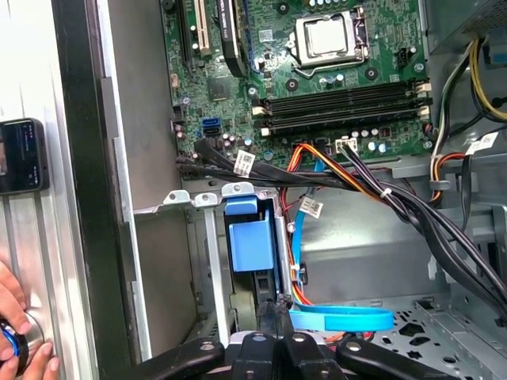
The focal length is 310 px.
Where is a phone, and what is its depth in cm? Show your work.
Pixel: (20, 154)
Endpoints: (24, 118), (24, 192)
Apparent size = 192 - 118 = 74 px
Real size ≈ 8.1 cm
Depth = focal length · real size / apparent size = 310 · 8.1 / 74 = 33.9 cm
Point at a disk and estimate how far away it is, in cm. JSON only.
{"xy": [249, 237], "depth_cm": 16.7}
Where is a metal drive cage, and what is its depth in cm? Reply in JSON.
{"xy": [215, 261], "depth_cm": 17.3}
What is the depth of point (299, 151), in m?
0.271
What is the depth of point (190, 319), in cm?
29.4
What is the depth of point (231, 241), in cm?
16.7
